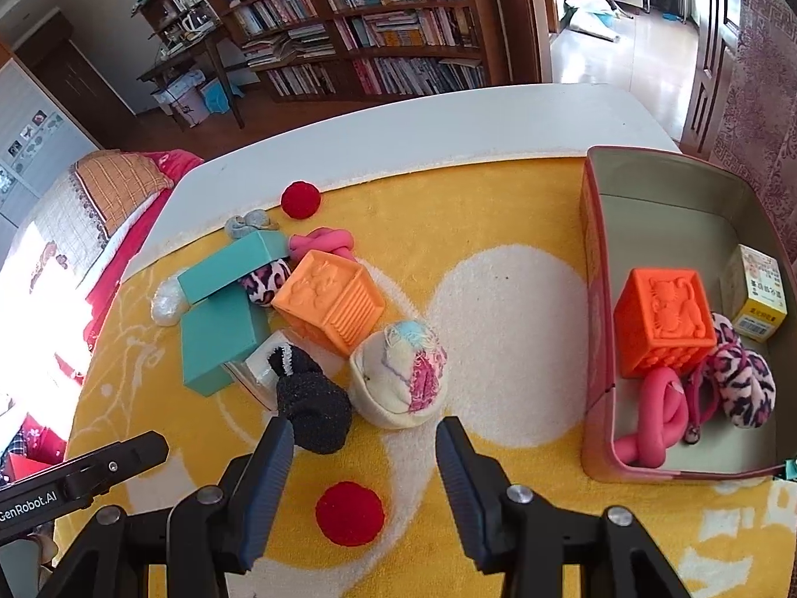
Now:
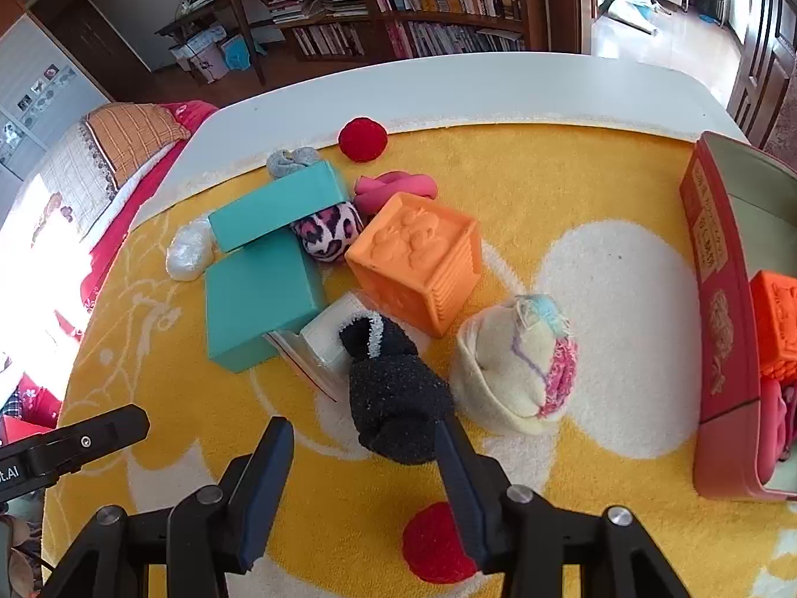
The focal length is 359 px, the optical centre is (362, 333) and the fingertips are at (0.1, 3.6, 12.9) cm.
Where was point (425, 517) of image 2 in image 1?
[333, 494]
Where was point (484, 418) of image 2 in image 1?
[369, 415]
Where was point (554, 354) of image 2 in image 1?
[414, 364]
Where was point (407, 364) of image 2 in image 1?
[310, 379]
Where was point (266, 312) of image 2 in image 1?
[223, 348]
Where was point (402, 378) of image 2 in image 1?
[306, 388]
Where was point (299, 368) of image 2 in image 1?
[246, 388]
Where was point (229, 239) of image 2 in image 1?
[194, 294]
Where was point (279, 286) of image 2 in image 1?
[231, 327]
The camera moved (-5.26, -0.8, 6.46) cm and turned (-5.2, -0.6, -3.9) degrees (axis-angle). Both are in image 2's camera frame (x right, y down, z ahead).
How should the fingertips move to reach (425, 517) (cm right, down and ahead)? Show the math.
Same point in image 1: (333, 494)
Lens distortion: too large to triangulate
Depth by eye ~ 14.8 cm
Right of the camera ~ 2.9 cm
Down from the camera ~ 8.5 cm
From the fingertips = (right, down, depth) - fingertips = (2.9, 8.5, 14.8) - (0.1, 3.6, 12.9) = (2.8, 4.9, 1.9) cm
Between the fingers? no
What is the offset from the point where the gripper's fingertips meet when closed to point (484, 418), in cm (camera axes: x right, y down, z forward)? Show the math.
Same point in image 1: (369, 415)
Lens distortion: too large to triangulate
Depth by eye ~ 15.6 cm
Right of the camera ~ 5.6 cm
Down from the camera ~ 3.9 cm
From the fingertips = (right, down, depth) - fingertips = (5.6, 3.9, 15.6) - (0.1, 3.6, 12.9) = (5.5, 0.3, 2.7) cm
Between the fingers? no
